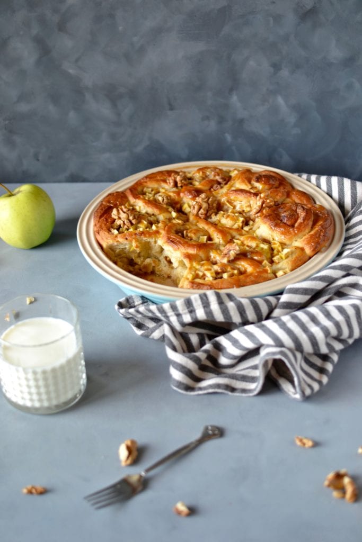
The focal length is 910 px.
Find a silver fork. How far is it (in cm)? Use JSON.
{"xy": [138, 479], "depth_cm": 71.3}
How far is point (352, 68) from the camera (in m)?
1.072
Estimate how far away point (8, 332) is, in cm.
79.2
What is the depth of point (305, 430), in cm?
75.9
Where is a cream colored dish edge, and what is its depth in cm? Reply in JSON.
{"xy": [176, 292], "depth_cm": 87.1}
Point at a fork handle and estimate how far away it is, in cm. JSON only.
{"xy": [186, 447], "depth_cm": 74.1}
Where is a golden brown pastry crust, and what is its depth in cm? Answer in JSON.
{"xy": [211, 228], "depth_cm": 96.7}
